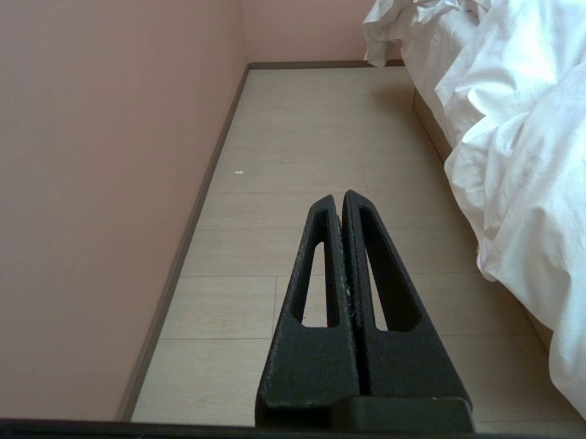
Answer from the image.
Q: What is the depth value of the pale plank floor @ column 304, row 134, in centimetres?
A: about 155.7 cm
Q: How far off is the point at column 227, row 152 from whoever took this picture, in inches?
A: about 58.1 in
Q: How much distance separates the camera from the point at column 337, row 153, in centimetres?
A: about 146.2 cm
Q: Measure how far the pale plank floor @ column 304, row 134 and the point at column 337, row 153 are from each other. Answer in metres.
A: about 0.177 m
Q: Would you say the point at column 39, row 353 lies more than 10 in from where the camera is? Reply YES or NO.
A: YES
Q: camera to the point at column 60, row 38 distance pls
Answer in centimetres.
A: about 56.2 cm
